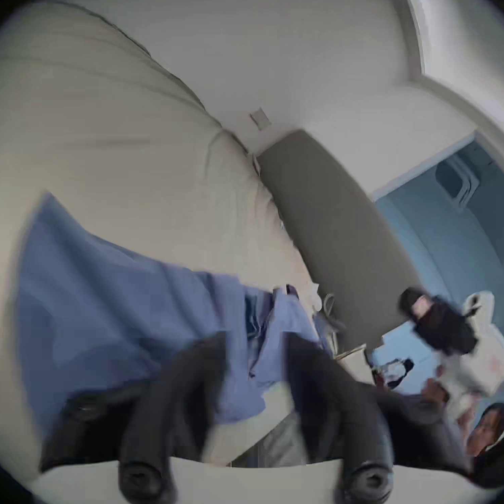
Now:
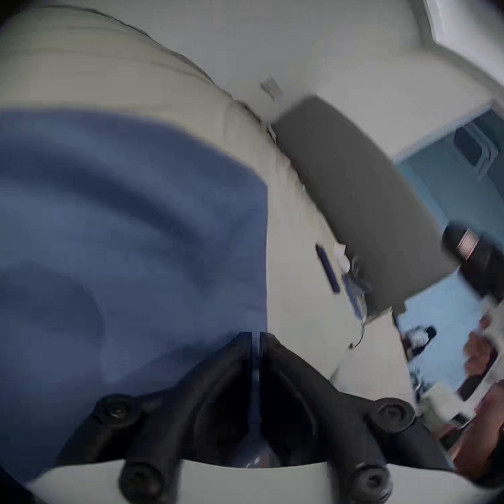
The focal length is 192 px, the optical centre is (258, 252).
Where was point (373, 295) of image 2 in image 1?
[345, 334]
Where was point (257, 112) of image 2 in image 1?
[245, 143]
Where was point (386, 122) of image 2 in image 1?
[369, 161]
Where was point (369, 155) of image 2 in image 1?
[349, 194]
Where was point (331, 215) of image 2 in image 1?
[307, 252]
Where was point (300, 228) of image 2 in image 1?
[271, 269]
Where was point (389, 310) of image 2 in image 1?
[361, 348]
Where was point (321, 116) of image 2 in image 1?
[306, 152]
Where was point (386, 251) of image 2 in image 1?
[360, 289]
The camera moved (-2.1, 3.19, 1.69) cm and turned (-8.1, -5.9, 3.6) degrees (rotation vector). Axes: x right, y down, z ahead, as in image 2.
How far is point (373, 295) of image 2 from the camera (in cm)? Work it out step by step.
Match in image 1: (345, 334)
Lens distortion: too large to triangulate
Depth by eye: about 73.5 cm
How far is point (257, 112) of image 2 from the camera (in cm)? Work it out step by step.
Match in image 1: (245, 143)
Lens distortion: too large to triangulate
Depth by eye: about 121.5 cm
